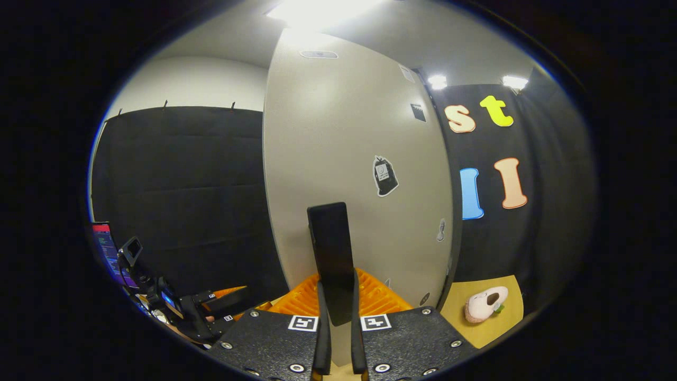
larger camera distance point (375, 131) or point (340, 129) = Point (375, 131)
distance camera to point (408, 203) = 21 centimeters
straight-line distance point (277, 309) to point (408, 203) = 20 centimeters
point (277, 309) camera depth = 7 centimeters
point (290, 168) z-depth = 13 centimeters
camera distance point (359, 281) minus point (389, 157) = -7 centimeters
